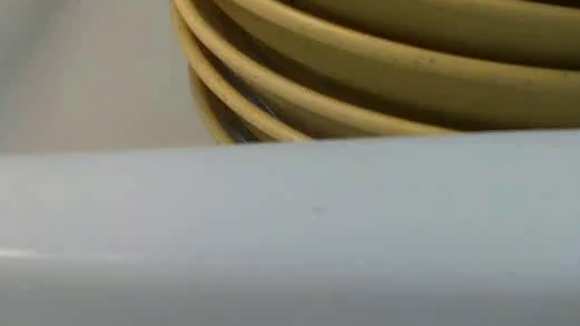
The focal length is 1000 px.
Is point (138, 272) further back in the scene than point (390, 121)?
A. Yes B. No
Answer:
B
Is point (68, 301) further back in the scene than point (449, 10)?
A. Yes B. No
Answer:
B
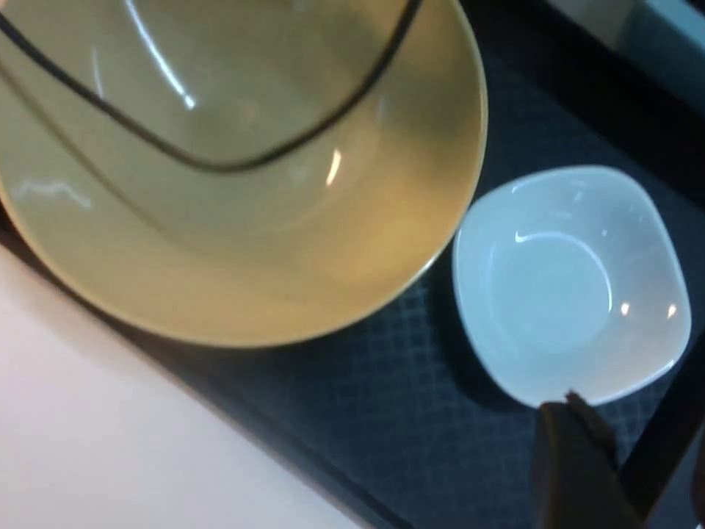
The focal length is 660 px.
Is point (202, 274) further back in the scene than point (666, 154)?
A. No B. Yes
Answer:
A
